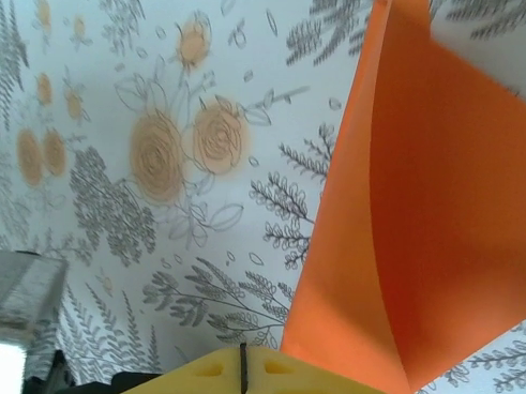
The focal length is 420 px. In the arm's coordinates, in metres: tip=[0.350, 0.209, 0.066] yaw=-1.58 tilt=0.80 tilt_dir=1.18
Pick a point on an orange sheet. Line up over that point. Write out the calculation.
Orange sheet: pixel (446, 235)
Going straight down, the gripper lands at: (343, 308)
Error right in the picture ≈ 0.027 m
Error up in the picture ≈ 0.025 m
Picture right, in the arm's axes = (cos(yaw), sin(yaw)) = (cos(-1.58), sin(-1.58)) = (-0.009, -1.000)
Picture up, in the arm's axes = (-sin(yaw), cos(yaw)) = (1.000, -0.009)
Move = error right × picture right + error up × picture up = 0.027 × (-0.009, -1.000) + 0.025 × (1.000, -0.009) = (0.025, -0.027) m
Target = tip + move = (0.350, 0.209) + (0.025, -0.027) = (0.375, 0.182) m
Length of the move = √(0.025² + (-0.027)²) = 0.037 m
Lined up before the move (within 0.02 m)? 0.037 ≥ 0.02, so no
